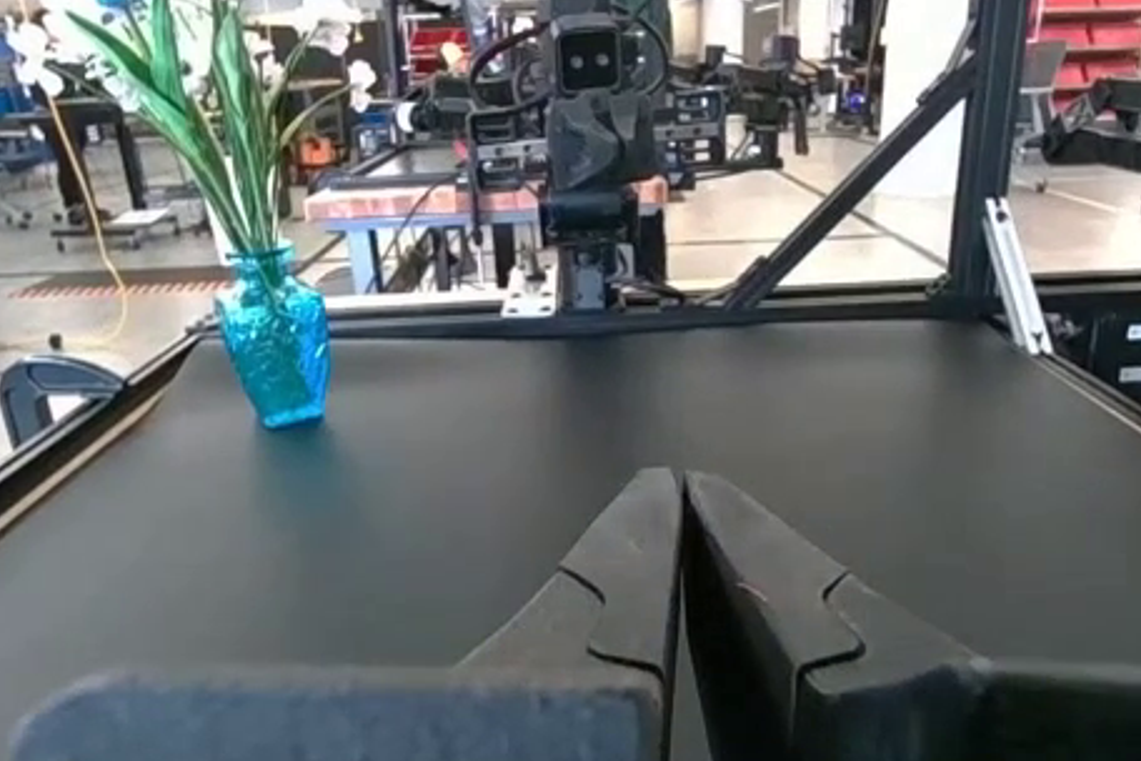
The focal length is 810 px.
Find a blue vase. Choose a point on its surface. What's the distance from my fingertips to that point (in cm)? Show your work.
Where the fingertips would meet: at (686, 512), depth ≈ 11.0 cm
Blue vase: at (268, 309), depth ≈ 56.8 cm
Forward = object depth - fingertip depth = 56.8 - 11.0 = 45.8 cm
Right of the fingertips ≈ -25.0 cm
Down from the fingertips ≈ -6.2 cm
Distance = sqrt(forward^2 + right^2 + down^2) = sqrt(45.8^2 + (-25.0)^2 + (-6.2)^2) = 52.5 cm
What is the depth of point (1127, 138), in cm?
86.1
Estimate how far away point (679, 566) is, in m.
0.083
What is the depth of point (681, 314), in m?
0.756
